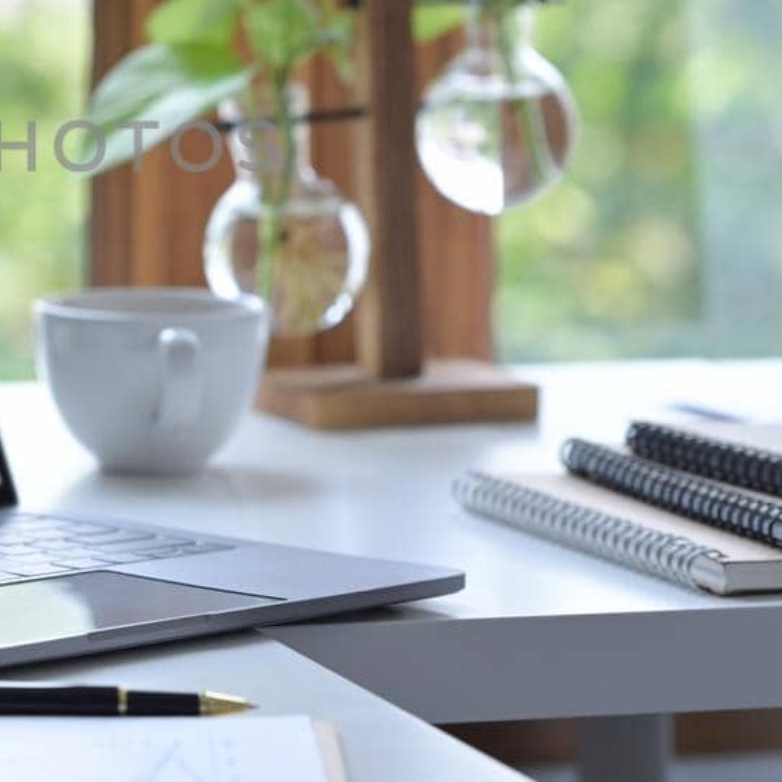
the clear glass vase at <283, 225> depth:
1.47 meters
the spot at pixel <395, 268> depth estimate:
1.49 meters
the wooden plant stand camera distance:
1.49 meters
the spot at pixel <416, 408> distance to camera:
1.47 meters
